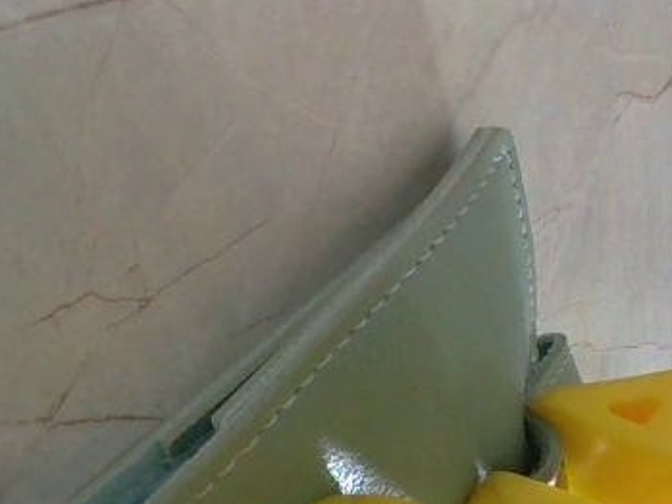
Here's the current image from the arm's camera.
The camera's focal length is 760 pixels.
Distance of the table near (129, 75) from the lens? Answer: Estimated at 69 mm.
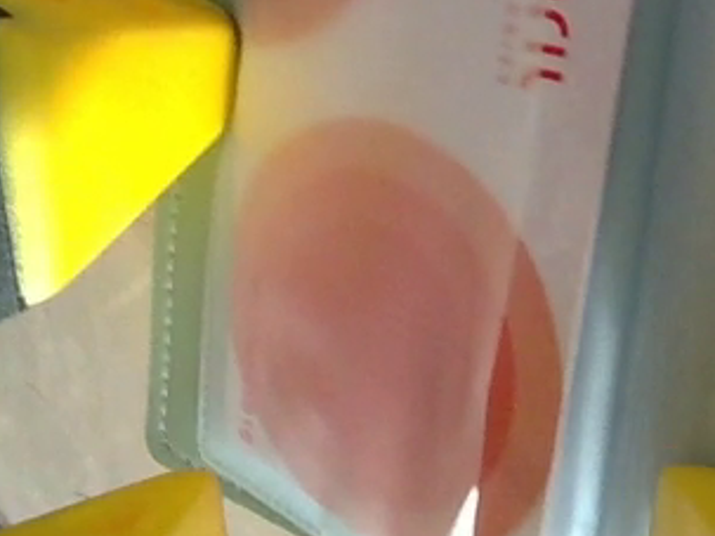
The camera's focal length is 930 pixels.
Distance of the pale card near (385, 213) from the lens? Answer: Estimated at 108 mm.
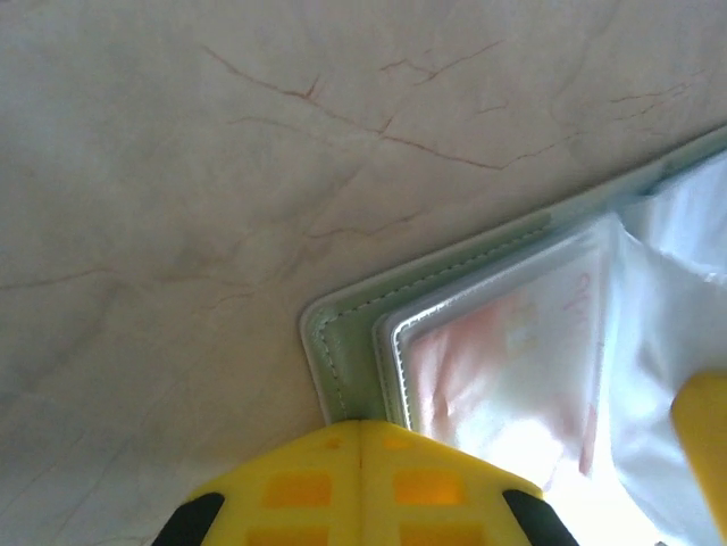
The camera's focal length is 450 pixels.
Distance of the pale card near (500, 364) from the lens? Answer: Estimated at 102 mm.
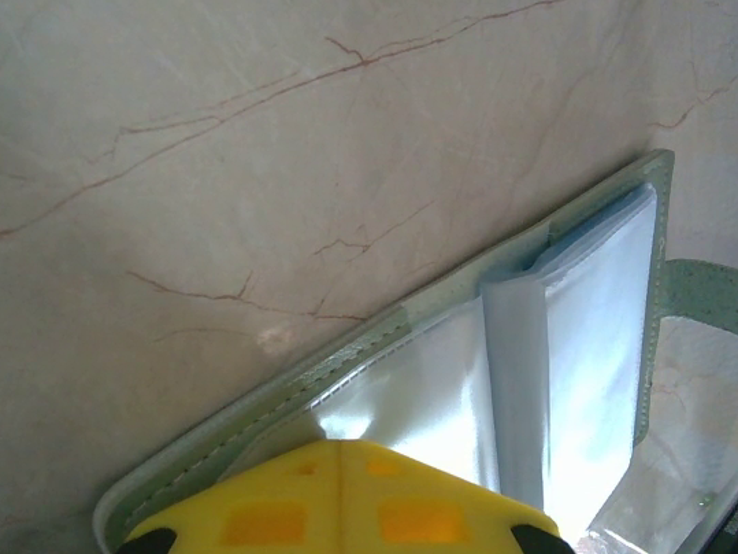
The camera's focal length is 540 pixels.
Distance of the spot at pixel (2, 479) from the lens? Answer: Estimated at 61 mm.
